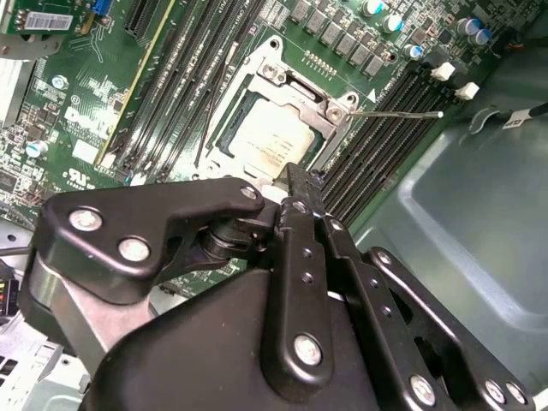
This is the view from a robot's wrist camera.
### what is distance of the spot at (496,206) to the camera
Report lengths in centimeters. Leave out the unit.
16.4

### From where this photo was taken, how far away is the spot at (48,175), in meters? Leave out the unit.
0.216

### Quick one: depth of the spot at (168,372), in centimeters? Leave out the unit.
5.4

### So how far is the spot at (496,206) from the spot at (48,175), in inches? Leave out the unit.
10.2

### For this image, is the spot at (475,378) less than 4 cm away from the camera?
no

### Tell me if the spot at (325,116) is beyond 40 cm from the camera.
no

